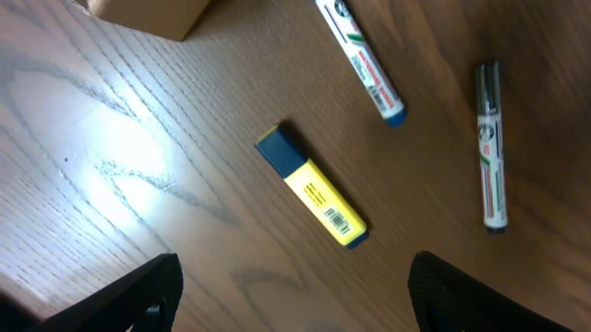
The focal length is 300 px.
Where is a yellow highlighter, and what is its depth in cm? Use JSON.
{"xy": [312, 199], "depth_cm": 22.4}
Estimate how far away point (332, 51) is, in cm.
20.9
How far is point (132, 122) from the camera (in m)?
0.22
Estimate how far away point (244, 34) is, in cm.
20.4
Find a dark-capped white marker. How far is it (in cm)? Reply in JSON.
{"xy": [490, 147], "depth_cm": 21.9}
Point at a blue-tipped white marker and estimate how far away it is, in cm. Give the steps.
Location: (360, 60)
Endpoints: (352, 65), (373, 52)
Size in pixels = √((373 − 352)² + (65 − 52)²) = 25 px
Real size ≈ 1.6 cm
Distance = focal length × real size / size in pixels = 300 × 1.6 / 25 = 19.2 cm
